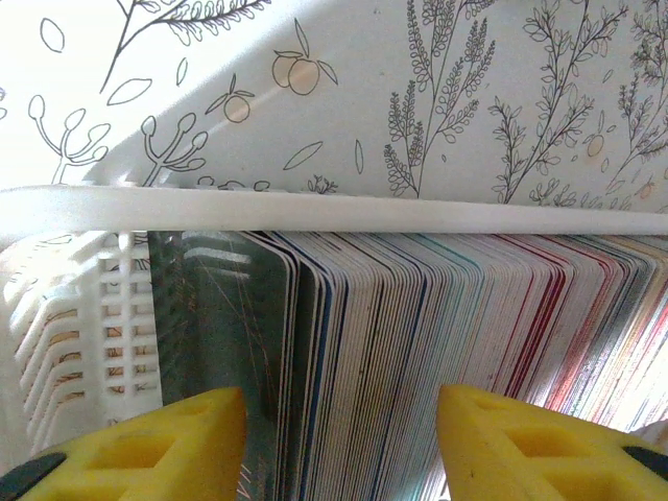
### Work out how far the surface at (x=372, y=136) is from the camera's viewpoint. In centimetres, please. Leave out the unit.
12.7

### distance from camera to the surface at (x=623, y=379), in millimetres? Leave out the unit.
149

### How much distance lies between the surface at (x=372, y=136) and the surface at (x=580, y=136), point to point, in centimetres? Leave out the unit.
9.7

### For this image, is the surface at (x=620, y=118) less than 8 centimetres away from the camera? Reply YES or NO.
NO

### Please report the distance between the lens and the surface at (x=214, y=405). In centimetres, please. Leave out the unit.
7.9

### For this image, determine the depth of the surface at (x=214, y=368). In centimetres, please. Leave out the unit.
10.6

